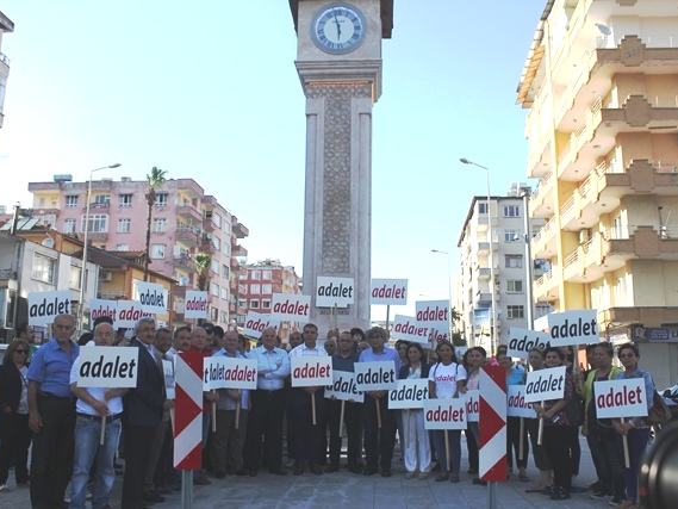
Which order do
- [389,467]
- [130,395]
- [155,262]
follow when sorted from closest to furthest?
[130,395]
[389,467]
[155,262]

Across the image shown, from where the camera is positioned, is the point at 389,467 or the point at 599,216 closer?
the point at 389,467

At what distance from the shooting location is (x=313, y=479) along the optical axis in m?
9.76

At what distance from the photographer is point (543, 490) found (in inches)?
360

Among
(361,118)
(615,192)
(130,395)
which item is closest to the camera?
(130,395)

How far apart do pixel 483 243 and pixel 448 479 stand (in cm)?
6664

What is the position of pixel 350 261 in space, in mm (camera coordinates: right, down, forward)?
(294, 177, 17268)

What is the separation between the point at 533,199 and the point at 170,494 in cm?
4015

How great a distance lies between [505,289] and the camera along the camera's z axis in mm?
71446

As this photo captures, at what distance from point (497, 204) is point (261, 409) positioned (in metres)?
66.9

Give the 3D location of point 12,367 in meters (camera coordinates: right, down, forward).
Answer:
(-4.29, 1.49, 9.15)

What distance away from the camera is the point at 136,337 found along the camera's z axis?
7920 mm

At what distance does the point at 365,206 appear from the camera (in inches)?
694

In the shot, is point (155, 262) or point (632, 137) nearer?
point (632, 137)

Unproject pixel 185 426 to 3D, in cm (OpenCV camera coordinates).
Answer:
(-135, 151, 614)

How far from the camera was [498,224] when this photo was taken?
7363cm

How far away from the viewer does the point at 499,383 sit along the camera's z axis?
6.28m

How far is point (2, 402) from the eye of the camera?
8.98 meters

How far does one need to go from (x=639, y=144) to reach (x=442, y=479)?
1010 inches

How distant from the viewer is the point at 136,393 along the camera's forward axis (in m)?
7.39

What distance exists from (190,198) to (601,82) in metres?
47.1

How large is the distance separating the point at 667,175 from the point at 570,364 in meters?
22.6

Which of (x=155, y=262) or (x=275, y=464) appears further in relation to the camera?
(x=155, y=262)
